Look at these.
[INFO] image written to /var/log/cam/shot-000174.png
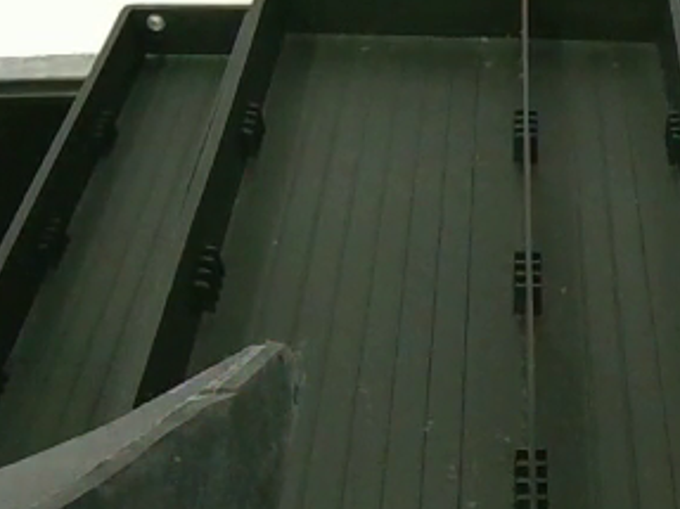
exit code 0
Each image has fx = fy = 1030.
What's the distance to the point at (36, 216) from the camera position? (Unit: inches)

approx. 16.3 in

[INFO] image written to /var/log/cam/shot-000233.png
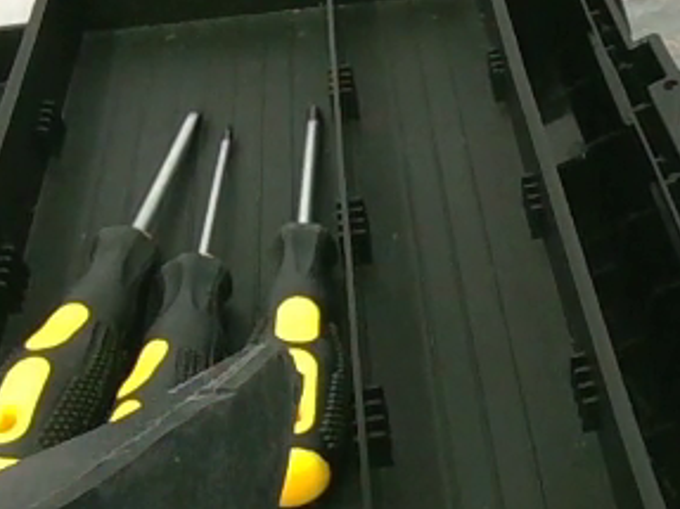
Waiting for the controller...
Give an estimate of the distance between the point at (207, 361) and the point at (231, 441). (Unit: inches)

approx. 4.9 in

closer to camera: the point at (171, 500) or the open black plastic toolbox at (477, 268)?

the point at (171, 500)

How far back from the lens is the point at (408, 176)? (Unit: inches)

approx. 12.6 in

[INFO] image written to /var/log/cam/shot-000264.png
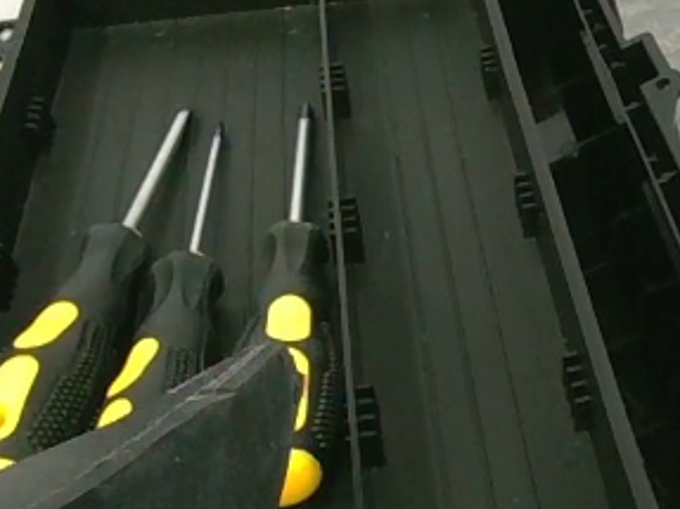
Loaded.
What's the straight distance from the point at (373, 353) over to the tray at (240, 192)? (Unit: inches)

approx. 3.1 in

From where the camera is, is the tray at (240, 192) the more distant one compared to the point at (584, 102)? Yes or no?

no

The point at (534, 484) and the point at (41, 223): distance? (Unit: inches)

approx. 6.6 in

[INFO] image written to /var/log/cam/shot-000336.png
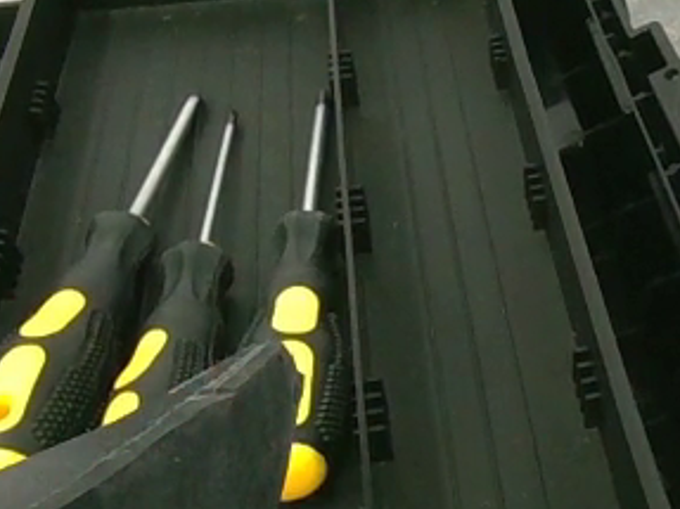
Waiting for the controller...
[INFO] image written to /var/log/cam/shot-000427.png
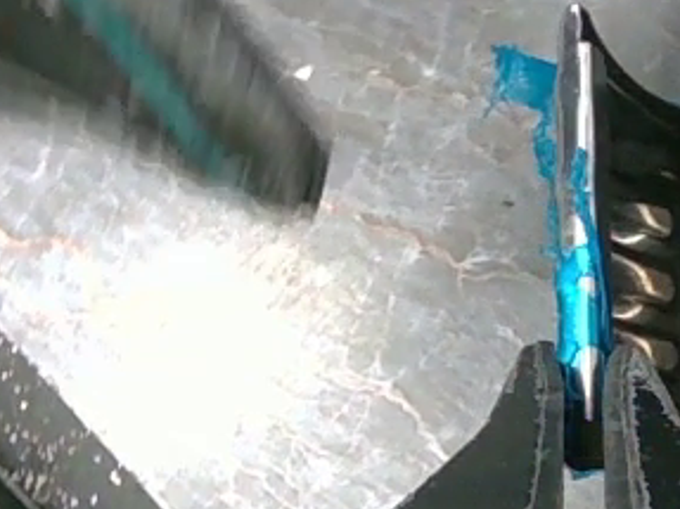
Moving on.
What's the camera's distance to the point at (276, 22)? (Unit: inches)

approx. 14.0 in

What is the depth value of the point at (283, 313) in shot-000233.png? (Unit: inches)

approx. 10.0 in

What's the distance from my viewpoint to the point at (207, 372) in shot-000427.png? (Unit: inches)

approx. 13.3 in

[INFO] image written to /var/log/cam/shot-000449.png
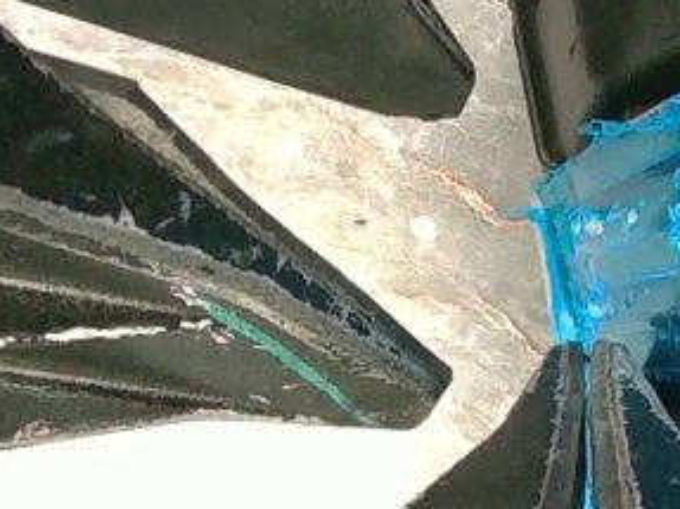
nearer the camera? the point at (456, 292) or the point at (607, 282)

the point at (607, 282)

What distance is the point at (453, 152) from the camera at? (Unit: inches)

approx. 12.0 in

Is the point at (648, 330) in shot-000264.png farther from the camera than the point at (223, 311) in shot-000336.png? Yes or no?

yes

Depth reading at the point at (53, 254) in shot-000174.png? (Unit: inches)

approx. 16.5 in

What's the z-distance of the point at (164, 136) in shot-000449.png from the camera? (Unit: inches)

approx. 4.4 in

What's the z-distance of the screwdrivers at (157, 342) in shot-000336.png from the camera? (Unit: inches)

approx. 9.8 in

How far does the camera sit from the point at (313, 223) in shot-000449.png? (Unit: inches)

approx. 12.2 in

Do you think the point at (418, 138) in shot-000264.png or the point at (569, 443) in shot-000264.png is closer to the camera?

the point at (569, 443) in shot-000264.png

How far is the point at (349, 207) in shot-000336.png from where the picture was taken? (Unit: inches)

approx. 11.3 in

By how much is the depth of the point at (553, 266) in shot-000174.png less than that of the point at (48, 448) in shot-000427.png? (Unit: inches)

1.8 in

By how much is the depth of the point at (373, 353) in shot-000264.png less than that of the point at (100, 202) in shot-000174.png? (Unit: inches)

6.9 in

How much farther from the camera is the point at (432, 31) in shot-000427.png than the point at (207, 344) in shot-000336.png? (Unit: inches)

3.6 in

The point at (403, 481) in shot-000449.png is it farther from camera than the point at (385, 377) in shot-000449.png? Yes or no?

yes

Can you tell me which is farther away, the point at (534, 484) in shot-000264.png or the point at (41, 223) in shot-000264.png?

the point at (41, 223) in shot-000264.png

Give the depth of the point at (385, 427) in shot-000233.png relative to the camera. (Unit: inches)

approx. 9.4 in

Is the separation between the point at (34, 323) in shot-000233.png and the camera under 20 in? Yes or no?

yes

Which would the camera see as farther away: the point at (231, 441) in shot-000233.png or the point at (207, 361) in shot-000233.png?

the point at (207, 361) in shot-000233.png

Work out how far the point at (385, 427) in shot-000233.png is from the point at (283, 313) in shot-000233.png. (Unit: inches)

approx. 1.5 in

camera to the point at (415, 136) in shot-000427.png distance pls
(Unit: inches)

approx. 13.3 in

